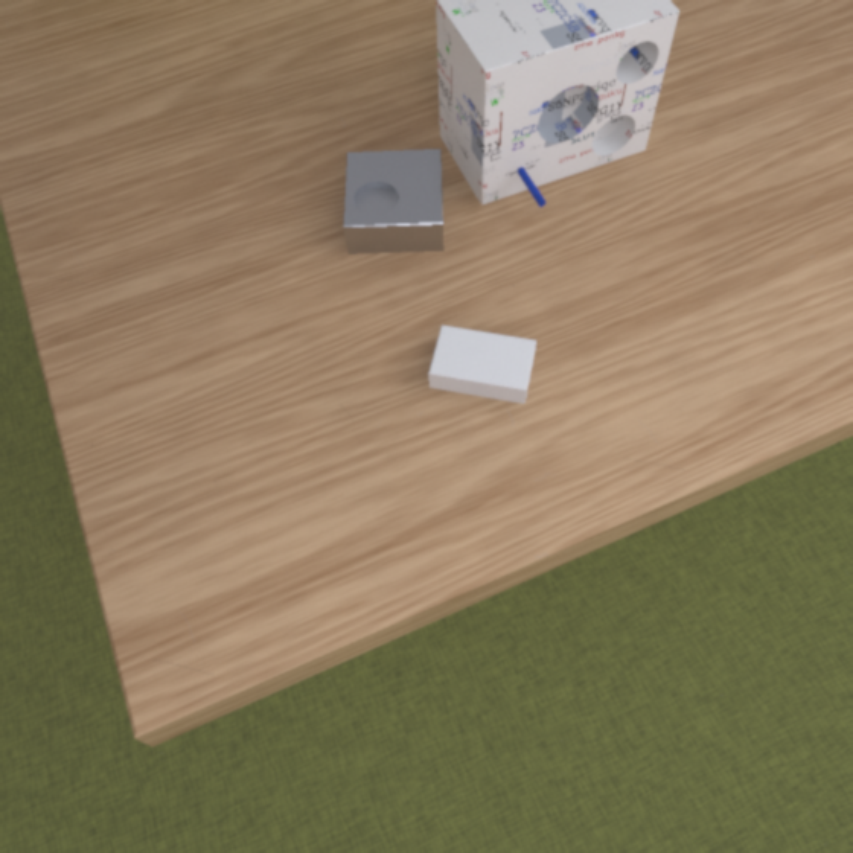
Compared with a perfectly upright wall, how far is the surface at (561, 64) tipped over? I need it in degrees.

0°

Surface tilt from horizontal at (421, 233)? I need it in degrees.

90°

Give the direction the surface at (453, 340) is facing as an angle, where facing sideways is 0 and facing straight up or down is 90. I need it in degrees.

90°

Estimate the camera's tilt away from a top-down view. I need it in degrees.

29°

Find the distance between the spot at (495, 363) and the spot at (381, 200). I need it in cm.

13.8 cm

